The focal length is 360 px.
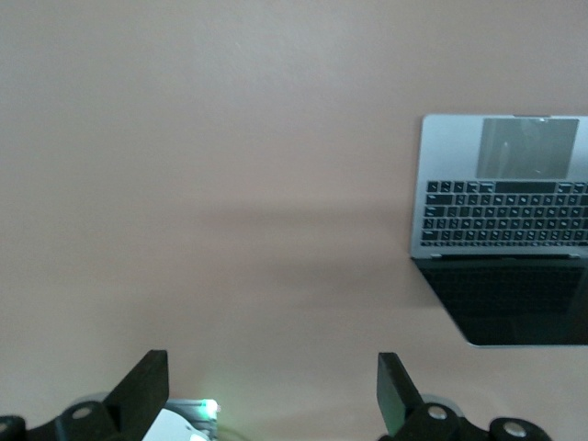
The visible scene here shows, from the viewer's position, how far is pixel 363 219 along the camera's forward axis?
0.533 metres

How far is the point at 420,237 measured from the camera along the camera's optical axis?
537 millimetres

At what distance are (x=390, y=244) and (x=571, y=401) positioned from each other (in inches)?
18.35

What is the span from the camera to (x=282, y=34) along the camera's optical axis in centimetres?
45.9

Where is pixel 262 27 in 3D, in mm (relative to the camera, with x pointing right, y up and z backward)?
(-45, 255, -456)

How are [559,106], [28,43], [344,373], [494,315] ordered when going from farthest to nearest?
[344,373], [559,106], [28,43], [494,315]

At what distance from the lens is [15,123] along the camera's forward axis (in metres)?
0.485

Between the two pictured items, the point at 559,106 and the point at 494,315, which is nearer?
the point at 494,315

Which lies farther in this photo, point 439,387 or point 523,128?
point 439,387

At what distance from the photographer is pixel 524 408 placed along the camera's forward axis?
64.0cm

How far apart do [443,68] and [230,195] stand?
1.118 feet

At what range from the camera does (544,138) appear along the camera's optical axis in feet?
1.633

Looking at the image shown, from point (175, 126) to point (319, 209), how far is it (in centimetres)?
23.2

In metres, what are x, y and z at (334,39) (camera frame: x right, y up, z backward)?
(0.050, 0.242, -0.462)

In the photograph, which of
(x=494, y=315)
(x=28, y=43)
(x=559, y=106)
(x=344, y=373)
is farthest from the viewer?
(x=344, y=373)

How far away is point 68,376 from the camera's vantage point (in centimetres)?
60.3

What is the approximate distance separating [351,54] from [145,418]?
1.534ft

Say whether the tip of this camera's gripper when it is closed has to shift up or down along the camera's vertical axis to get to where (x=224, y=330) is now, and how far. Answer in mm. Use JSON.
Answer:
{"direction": "down", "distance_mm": 111}

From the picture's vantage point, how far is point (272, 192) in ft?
1.703

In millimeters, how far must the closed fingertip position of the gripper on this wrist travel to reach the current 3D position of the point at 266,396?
517

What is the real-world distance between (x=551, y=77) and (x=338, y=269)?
0.398 m

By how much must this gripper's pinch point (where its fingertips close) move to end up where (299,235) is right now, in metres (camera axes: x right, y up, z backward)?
(0.014, 0.045, -0.374)

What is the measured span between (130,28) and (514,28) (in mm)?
500

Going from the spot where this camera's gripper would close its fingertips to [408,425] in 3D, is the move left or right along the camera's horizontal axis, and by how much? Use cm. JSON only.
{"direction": "right", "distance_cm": 4.2}

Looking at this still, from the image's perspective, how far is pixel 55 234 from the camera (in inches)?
20.90

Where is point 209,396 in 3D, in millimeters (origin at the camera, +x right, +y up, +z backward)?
(-154, -301, -620)

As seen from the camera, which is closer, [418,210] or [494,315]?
[494,315]
